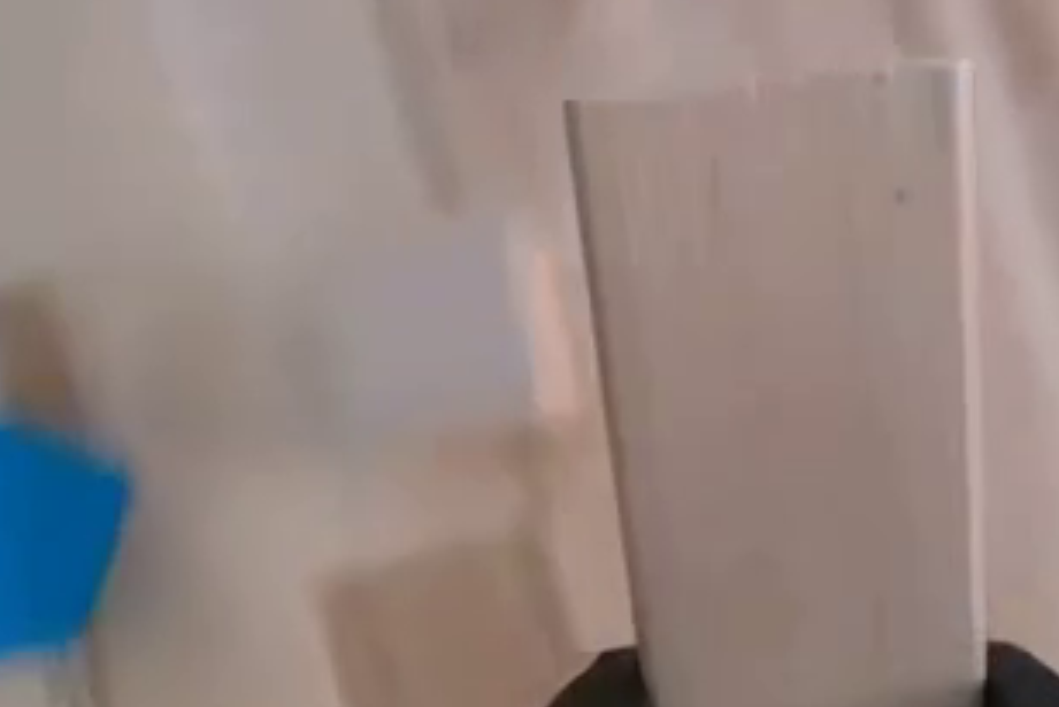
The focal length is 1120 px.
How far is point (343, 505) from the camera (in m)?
0.188
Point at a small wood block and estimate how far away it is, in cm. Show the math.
Position in the image: (777, 194)
Edges: (617, 458), (973, 417)
Apparent size = √((973 - 617)² + (458 - 417)²) = 358 px
Actual size ≈ 2.9 cm
Depth = focal length · actual size / apparent size = 1120 · 2.9 / 358 = 9.1 cm
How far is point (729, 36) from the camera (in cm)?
18.2
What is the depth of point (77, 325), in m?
0.192
